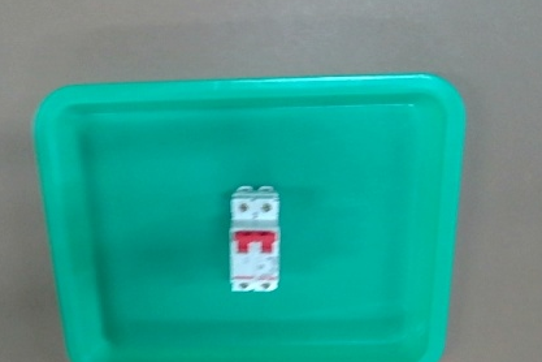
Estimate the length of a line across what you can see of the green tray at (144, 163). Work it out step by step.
Real size ≈ 33.5 cm
Edges: (50, 237), (454, 226)
Size in pixels = sqrt((454 - 50)^2 + (237 - 226)^2) = 404 px
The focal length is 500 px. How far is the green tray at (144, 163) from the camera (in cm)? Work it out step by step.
Distance = focal length * real size / size in pixels = 500 * 33.5 / 404 = 41.5 cm
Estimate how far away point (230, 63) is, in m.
0.399
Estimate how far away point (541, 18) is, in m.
0.382
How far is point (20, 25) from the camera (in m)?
0.394
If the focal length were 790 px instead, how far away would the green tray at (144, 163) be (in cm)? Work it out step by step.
Distance = focal length * real size / size in pixels = 790 * 33.5 / 404 = 65.5 cm
